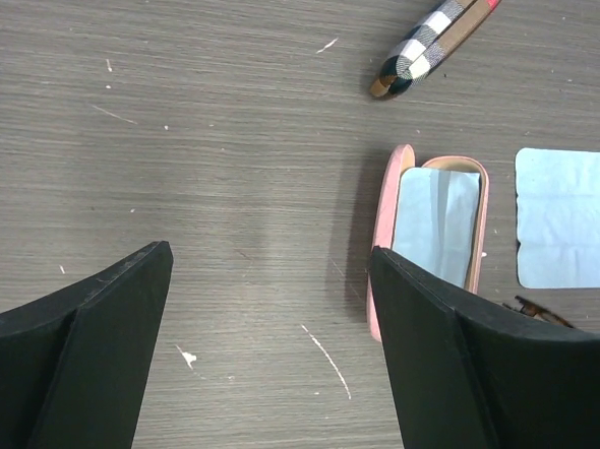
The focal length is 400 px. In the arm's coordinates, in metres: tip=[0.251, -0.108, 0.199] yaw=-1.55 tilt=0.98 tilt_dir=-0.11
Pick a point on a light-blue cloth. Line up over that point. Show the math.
Light-blue cloth: at (557, 182)
Spot straight below the gripper: (227, 245)
Offset right in the picture ~ 0.323 m
Offset up in the picture ~ 0.065 m
Picture right, in the arm's axes = (cos(yaw), sin(yaw)) = (cos(-1.55), sin(-1.55)) = (0.021, -1.000)
Picture up, in the arm's axes = (-sin(yaw), cos(yaw)) = (1.000, 0.021)
Move = offset right * picture right + offset up * picture up = 0.323 * (0.021, -1.000) + 0.065 * (1.000, 0.021) = (0.072, -0.322) m
Goal = tip + move = (0.251, -0.108) + (0.072, -0.322) = (0.323, -0.430) m
Distance to move = sqrt(0.072**2 + (-0.322)**2) = 0.330 m
Lined up before moving (within 0.02 m)? 0.330 >= 0.02, so no
